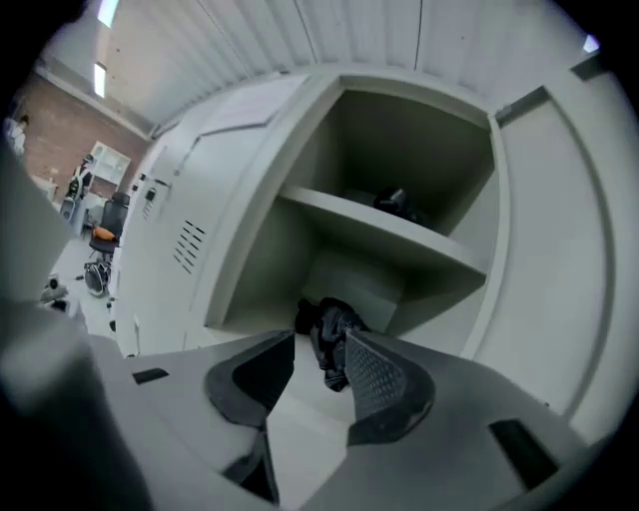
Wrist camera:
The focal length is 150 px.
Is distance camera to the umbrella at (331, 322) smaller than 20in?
yep
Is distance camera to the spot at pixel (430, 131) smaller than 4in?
nope
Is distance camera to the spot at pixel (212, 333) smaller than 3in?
nope
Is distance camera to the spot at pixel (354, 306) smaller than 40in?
yep
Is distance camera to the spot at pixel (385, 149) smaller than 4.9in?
nope
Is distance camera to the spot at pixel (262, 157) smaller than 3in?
nope
